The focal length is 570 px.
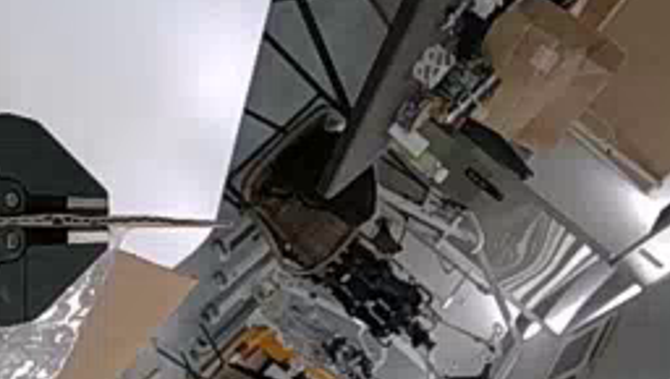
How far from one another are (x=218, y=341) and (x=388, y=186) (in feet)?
8.419

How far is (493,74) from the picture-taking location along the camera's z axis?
5.067 ft

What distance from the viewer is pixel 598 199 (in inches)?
176.60

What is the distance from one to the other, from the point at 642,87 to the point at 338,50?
5.416 ft

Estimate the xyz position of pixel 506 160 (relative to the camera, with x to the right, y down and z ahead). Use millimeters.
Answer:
(1396, -230, 4633)

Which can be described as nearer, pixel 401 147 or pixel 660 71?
pixel 401 147

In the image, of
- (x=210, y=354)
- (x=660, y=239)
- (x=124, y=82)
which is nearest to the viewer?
(x=124, y=82)

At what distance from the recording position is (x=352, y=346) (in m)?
4.208

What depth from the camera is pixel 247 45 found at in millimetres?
471

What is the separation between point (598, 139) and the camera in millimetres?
3394

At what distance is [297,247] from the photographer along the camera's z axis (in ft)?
7.313

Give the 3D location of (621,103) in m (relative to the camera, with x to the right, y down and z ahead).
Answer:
(1.609, -0.483, 3.195)

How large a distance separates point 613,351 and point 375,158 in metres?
3.900

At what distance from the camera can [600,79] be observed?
4.854ft

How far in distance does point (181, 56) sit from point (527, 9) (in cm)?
134.1

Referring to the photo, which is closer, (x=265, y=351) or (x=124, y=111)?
(x=124, y=111)

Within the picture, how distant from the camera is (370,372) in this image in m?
4.137

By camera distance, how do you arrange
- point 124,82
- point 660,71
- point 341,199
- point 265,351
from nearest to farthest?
1. point 124,82
2. point 341,199
3. point 660,71
4. point 265,351

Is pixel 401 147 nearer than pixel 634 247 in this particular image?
Yes

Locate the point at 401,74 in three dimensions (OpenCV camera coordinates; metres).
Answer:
(0.142, -0.244, 1.221)

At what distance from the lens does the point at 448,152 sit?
4.756 meters

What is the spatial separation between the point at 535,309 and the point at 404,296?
2834 mm

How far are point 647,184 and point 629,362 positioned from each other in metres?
1.598
